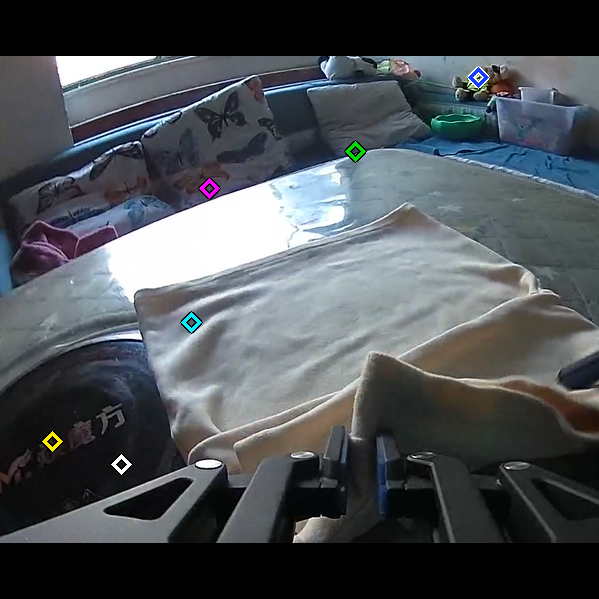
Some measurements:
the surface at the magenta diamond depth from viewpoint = 1.76 meters
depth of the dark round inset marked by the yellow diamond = 0.25 meters
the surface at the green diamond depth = 2.05 meters
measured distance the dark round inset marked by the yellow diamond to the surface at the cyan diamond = 0.14 meters
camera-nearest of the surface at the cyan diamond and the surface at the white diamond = the surface at the white diamond
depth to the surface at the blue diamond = 2.04 meters
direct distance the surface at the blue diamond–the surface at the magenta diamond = 1.60 meters
